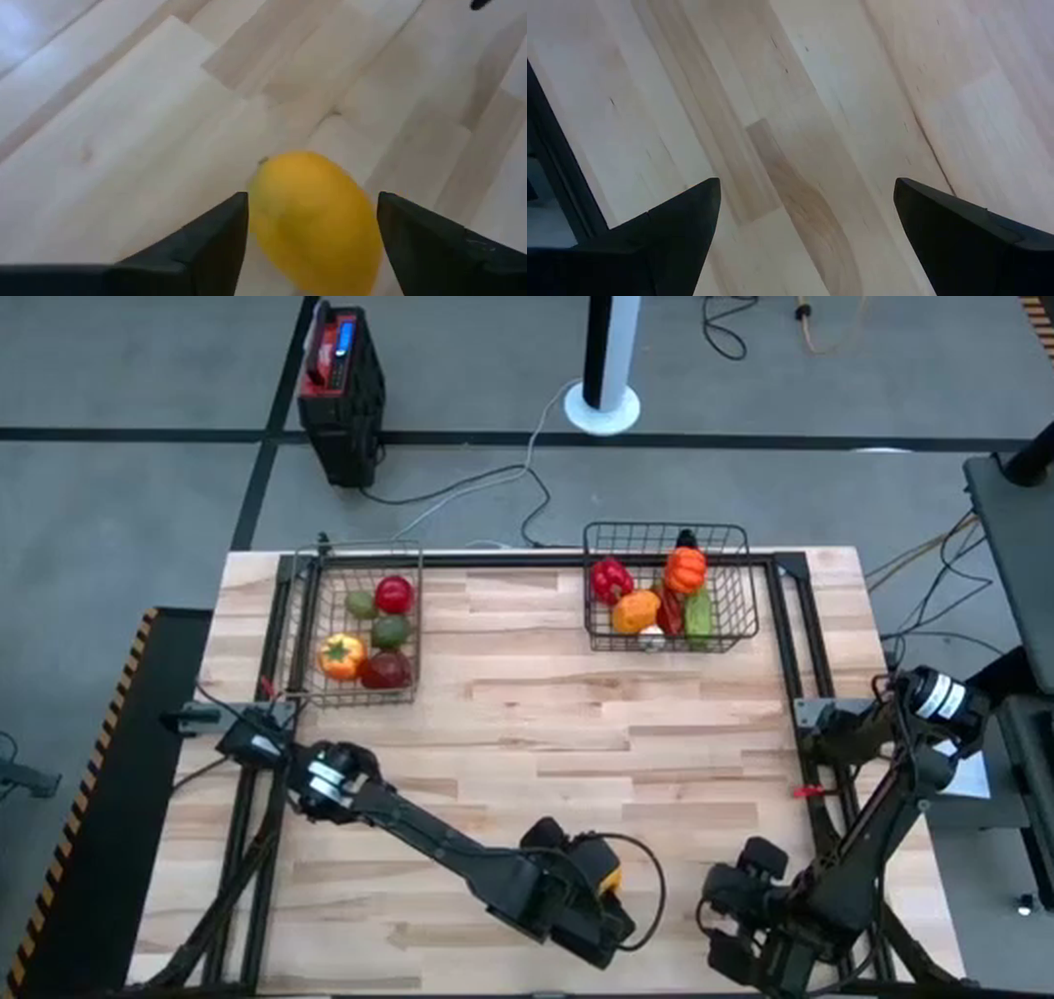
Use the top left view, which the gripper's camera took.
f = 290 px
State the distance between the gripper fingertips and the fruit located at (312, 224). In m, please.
0.012
